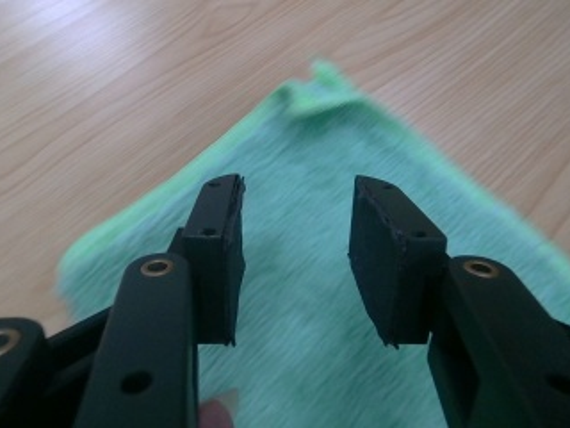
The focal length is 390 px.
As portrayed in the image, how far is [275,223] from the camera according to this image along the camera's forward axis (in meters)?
0.140

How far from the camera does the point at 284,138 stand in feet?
0.507

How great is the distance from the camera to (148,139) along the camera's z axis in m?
0.153

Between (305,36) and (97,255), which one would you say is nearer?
(97,255)

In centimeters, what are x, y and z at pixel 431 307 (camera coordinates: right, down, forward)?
(3.0, 1.9, 7.9)

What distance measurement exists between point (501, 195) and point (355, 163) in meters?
0.055

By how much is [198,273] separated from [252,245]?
59 millimetres

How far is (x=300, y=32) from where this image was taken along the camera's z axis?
0.591ft

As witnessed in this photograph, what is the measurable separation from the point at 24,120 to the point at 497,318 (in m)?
0.179

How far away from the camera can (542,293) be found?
13.2cm

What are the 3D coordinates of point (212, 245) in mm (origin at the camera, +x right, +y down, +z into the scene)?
(-14, 6, 76)

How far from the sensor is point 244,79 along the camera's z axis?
168 millimetres

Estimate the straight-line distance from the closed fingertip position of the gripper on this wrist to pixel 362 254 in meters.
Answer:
0.026

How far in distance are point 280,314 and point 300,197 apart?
0.143 feet

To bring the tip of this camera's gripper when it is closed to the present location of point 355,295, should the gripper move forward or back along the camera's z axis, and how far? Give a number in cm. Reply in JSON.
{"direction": "forward", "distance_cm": 2.1}

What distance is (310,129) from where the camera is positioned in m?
0.156

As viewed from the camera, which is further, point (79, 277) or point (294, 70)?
point (294, 70)

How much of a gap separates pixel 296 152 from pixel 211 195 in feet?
0.221

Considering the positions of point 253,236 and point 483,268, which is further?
point 253,236

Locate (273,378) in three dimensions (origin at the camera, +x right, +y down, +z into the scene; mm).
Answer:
(-4, 51, 118)

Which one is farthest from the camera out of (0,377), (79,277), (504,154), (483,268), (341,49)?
(341,49)

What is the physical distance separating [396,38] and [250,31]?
6.8cm

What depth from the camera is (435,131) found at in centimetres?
15.8

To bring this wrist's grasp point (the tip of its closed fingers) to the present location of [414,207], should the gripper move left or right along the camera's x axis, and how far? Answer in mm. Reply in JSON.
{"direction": "right", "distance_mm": 27}

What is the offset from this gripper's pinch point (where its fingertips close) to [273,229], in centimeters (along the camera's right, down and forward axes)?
(-0.5, 1.0, 3.1)

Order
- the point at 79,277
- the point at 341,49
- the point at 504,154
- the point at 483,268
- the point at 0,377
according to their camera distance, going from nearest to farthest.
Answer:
the point at 0,377
the point at 483,268
the point at 79,277
the point at 504,154
the point at 341,49

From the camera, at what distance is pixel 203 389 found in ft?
0.382
